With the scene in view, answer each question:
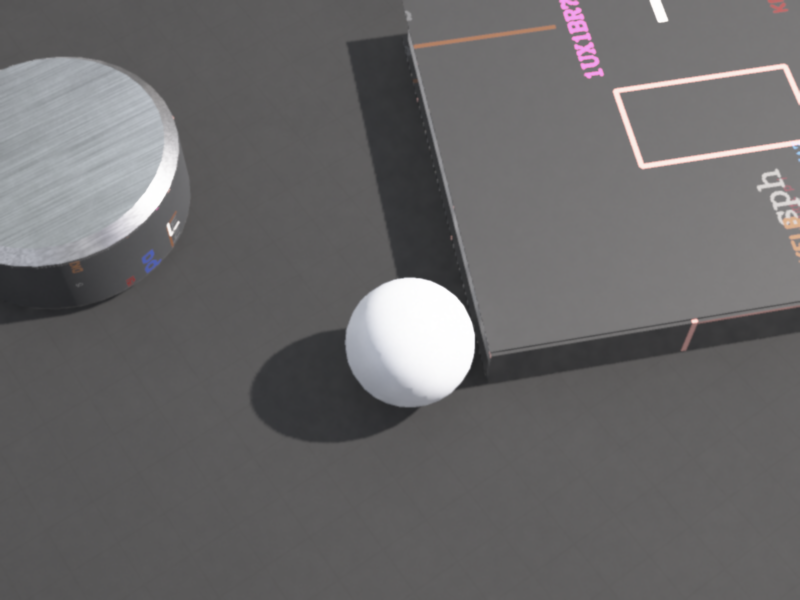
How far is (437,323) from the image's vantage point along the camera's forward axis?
37.0cm

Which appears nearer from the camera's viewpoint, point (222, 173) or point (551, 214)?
point (551, 214)

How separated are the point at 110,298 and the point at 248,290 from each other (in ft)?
0.151

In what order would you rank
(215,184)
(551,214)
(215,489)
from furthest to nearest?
1. (215,184)
2. (551,214)
3. (215,489)

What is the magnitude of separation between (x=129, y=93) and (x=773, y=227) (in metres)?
0.218

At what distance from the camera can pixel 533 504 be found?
0.381 m

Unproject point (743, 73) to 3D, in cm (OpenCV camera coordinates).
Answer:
(12.1, -8.0, 44.1)

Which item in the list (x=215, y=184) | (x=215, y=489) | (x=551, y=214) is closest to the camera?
(x=215, y=489)

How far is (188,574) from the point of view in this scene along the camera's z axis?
0.370 m

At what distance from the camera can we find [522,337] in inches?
15.26

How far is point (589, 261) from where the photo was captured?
402mm

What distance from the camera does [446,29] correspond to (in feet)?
1.480

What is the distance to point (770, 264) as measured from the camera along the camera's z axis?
1.316 feet

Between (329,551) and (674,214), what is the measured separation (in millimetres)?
157

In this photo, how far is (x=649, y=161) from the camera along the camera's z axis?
16.60 inches

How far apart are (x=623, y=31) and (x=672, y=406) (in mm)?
141

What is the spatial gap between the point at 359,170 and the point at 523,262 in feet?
0.253

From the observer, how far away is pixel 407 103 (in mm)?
459

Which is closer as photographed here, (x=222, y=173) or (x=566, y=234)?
(x=566, y=234)

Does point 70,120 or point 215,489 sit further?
point 70,120

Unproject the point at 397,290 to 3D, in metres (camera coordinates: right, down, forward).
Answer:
(-0.001, -0.003, 0.376)

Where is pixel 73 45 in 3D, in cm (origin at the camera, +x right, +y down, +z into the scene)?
(-12.4, -9.7, 47.3)

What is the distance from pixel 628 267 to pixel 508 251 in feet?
0.127
